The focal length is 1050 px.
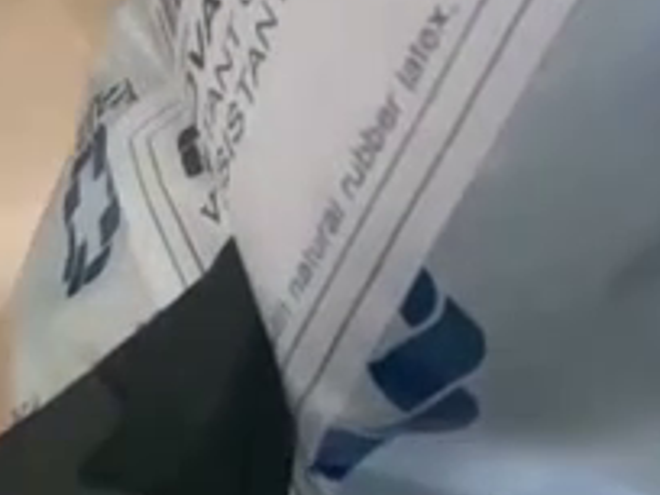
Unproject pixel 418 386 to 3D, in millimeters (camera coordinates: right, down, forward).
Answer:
(7, 10, 81)

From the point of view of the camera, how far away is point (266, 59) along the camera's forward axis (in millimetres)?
87

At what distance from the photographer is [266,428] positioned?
0.290 feet

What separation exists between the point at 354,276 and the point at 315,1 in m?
0.02

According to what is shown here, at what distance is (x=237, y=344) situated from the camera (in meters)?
0.08

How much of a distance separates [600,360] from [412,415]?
0.049ft

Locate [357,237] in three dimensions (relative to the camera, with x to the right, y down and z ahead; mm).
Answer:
(2, -1, 78)

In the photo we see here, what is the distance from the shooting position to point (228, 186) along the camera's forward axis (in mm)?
94

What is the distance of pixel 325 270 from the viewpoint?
0.265 feet

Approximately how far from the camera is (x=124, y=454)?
6.6 cm

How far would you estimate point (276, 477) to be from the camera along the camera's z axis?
0.09 metres

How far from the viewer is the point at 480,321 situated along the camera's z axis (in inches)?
3.05

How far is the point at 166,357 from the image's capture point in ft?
0.26

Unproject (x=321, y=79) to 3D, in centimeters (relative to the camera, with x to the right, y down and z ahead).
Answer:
(-0.1, -1.3, 8.0)

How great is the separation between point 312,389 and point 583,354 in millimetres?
21
